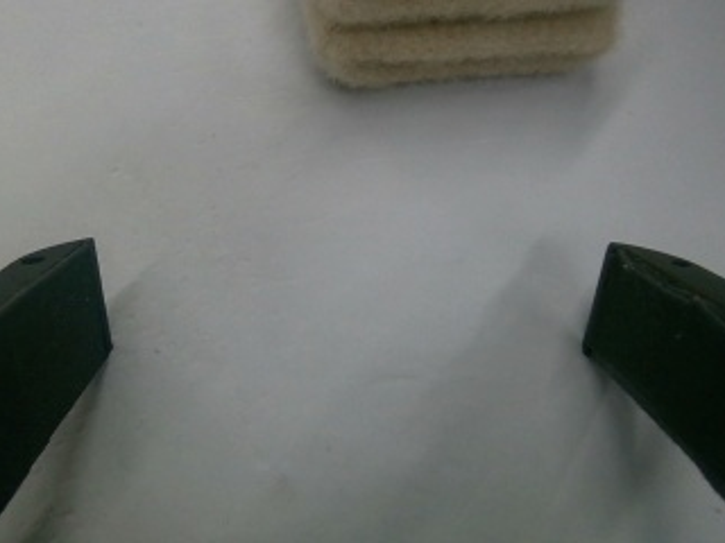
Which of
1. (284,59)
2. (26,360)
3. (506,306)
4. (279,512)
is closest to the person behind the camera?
(26,360)

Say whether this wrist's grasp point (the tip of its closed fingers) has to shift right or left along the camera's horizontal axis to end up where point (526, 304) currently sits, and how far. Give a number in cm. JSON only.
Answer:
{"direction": "right", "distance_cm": 3.5}

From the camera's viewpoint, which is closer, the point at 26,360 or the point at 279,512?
the point at 26,360

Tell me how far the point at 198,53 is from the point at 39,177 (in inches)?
1.99

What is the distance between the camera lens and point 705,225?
0.389ft

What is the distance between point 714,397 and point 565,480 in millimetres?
34

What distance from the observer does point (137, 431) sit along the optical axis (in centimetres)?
8.6

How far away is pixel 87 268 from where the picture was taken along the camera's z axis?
0.076m

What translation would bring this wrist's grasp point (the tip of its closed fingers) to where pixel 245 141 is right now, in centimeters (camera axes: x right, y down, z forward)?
(-2.7, -3.3, 0.2)

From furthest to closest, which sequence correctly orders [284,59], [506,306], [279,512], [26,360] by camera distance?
[284,59], [506,306], [279,512], [26,360]

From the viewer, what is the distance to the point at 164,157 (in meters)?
0.110

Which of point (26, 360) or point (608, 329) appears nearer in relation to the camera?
point (26, 360)

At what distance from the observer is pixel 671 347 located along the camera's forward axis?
0.235ft

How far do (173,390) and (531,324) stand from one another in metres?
0.072

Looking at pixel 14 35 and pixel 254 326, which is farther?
pixel 14 35

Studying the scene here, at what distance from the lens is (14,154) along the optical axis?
106 mm

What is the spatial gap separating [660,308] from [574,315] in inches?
1.33

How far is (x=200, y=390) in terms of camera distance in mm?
90

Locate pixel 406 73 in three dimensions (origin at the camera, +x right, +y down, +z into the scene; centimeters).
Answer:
(1.0, -4.8, 12.1)

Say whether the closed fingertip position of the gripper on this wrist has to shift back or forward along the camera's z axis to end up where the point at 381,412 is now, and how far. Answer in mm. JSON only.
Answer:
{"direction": "back", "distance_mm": 19}

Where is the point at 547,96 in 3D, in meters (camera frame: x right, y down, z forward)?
(0.047, -0.045, 0.130)

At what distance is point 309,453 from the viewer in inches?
3.46

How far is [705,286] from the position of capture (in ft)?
0.232

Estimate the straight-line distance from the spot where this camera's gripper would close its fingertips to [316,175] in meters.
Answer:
0.026

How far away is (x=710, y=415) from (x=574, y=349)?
0.035m

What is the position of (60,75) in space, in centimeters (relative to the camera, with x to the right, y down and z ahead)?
(-7.6, -4.9, 11.6)

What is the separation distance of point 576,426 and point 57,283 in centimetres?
9.3
